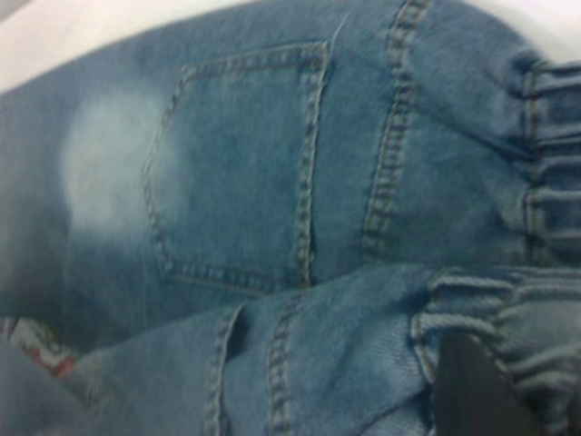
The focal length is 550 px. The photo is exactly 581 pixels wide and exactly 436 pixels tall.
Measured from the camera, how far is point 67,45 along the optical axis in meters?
0.41

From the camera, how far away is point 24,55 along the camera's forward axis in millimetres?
454

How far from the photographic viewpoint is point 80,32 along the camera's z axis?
39.4 cm

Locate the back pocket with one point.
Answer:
[241, 163]
